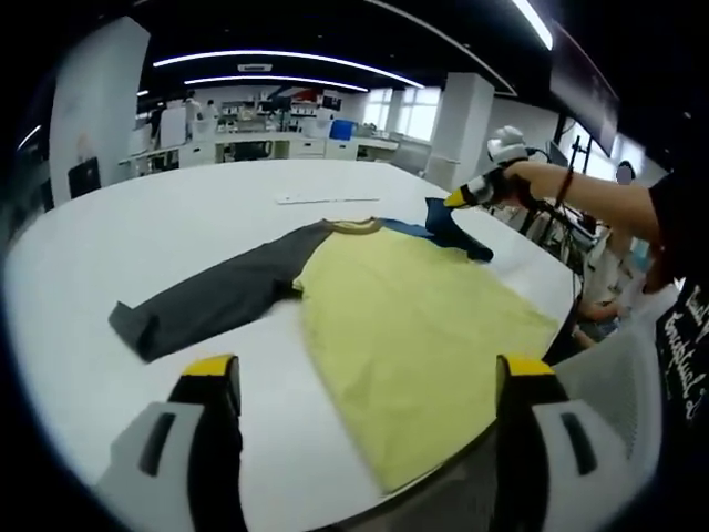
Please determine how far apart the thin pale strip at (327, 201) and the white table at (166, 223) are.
Close to 41.8 cm.
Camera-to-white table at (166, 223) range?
Roughly 38.0 cm from the viewpoint.
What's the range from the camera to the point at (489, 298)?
The camera is 34.8 cm from the point at (489, 298).
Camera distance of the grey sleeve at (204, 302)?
Roughly 24.2 cm from the viewpoint.
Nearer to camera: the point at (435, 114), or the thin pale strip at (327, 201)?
It looks like the thin pale strip at (327, 201) is nearer.
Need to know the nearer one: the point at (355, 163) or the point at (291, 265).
The point at (291, 265) is nearer the lens.
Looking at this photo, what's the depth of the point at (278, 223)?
It's about 45.2 cm away.
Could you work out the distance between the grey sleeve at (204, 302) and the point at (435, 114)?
Around 589.8 cm.
